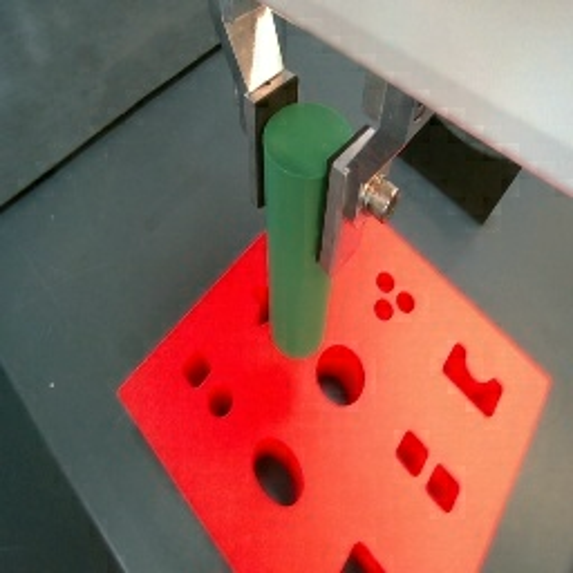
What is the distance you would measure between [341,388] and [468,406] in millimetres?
95

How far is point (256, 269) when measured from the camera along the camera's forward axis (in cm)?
28.5

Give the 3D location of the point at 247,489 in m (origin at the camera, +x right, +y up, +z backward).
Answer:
(-0.021, -0.096, -0.223)

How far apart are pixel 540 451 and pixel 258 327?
251 millimetres

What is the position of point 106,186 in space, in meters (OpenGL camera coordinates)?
(-0.184, 0.081, -0.369)

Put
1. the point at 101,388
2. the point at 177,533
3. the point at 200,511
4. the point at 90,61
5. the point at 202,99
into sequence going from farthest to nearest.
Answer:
the point at 202,99
the point at 90,61
the point at 101,388
the point at 177,533
the point at 200,511

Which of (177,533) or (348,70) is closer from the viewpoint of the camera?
(177,533)

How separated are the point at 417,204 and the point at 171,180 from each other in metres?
0.271

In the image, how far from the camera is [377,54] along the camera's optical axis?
73 mm

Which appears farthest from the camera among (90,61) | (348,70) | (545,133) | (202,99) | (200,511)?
(348,70)

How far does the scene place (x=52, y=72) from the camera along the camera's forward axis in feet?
1.172

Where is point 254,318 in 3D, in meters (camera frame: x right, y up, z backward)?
(-0.020, -0.017, -0.268)

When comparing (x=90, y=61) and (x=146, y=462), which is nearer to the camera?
(x=146, y=462)

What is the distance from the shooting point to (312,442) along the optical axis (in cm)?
23.6

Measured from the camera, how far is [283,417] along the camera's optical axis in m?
0.241

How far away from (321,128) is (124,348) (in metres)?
0.247

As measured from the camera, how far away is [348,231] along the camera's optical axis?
0.419 ft

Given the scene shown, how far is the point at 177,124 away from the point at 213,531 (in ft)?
1.092

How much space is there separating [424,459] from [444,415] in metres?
0.029

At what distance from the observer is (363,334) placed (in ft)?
0.882

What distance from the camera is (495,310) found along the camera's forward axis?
344 millimetres

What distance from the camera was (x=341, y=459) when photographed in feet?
0.765

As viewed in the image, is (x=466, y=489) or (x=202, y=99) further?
(x=202, y=99)
